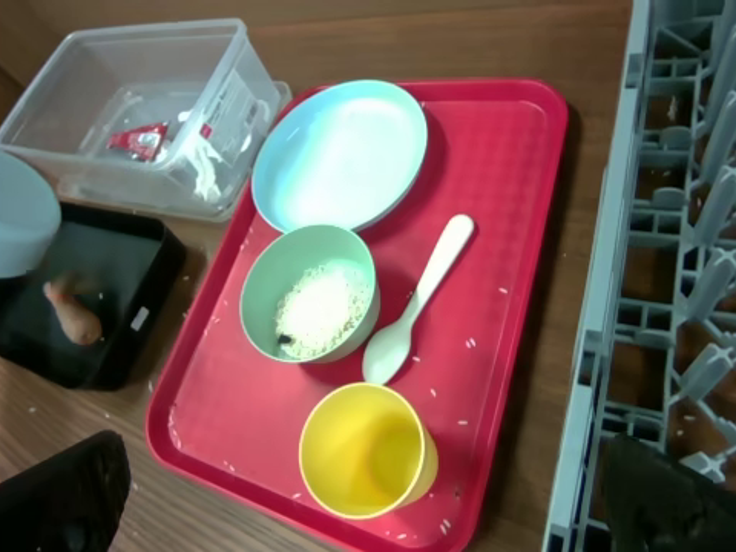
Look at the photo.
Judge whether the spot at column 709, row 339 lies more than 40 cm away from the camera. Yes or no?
No

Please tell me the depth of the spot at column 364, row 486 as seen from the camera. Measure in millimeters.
334 mm

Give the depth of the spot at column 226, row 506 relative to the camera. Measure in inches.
15 in

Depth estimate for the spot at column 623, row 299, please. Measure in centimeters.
34 cm

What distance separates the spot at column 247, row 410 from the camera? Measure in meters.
0.42 m

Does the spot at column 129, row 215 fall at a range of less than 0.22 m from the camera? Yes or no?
No

